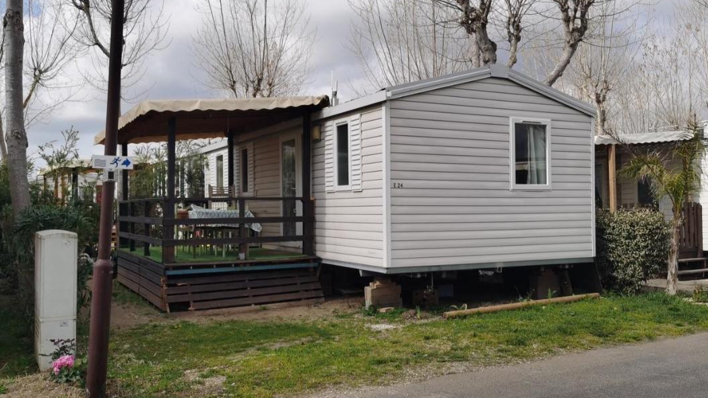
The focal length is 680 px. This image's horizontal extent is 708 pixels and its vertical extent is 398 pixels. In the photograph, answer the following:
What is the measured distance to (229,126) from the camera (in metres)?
13.6

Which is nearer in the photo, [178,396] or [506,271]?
[178,396]

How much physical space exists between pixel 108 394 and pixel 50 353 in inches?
47.9

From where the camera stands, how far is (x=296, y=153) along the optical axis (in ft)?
40.1

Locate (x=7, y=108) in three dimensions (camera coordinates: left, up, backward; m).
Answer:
(4.66, 1.22, -9.16)

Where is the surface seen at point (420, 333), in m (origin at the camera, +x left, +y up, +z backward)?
(-0.80, -1.63, -8.17)

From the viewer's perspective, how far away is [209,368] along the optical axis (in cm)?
649

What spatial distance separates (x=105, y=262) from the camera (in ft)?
17.5

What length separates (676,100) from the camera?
83.7ft

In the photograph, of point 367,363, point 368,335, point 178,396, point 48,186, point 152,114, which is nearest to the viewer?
point 178,396

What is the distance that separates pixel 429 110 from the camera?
9.63 meters

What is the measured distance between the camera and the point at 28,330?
8.04 meters

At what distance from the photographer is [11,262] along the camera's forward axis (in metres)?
8.67

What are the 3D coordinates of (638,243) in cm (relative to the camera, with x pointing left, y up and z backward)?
(-444, -69, -1048)

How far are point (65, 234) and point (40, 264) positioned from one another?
1.40 feet

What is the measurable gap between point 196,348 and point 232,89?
51.0 ft

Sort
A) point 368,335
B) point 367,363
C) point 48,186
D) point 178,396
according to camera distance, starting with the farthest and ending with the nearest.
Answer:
point 48,186 > point 368,335 > point 367,363 > point 178,396

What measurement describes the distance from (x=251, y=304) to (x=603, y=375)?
5.53 metres

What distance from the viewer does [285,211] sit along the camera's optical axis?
40.6 ft

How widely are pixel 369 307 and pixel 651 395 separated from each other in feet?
15.7

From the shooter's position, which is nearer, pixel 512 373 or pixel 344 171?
pixel 512 373

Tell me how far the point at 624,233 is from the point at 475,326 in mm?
3626

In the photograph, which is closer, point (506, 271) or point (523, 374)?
point (523, 374)
